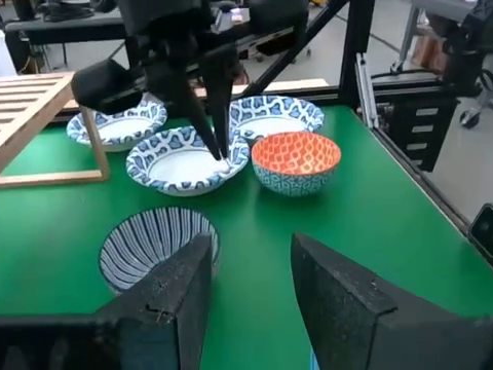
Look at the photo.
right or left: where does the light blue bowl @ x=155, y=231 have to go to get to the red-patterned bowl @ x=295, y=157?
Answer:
right
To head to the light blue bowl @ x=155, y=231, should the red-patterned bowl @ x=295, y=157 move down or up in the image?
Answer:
down
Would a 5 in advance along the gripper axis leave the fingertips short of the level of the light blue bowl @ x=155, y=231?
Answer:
yes
